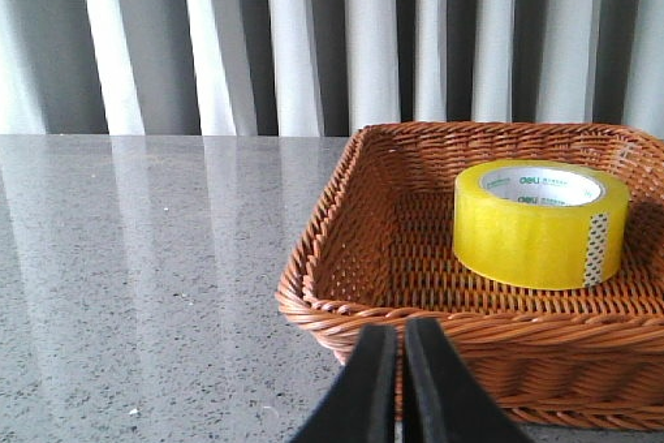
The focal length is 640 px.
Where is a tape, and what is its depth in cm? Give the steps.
Position in the image: (538, 223)
Edge pixels: (455, 222), (623, 227)
Apparent size = sqrt((623 - 455)^2 + (227 - 222)^2) = 168 px
True size: about 10.4 cm
Depth = focal length * true size / apparent size = 640 * 10.4 / 168 = 39.6 cm
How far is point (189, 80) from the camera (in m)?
0.798
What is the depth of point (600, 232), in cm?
37.7
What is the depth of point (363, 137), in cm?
51.8
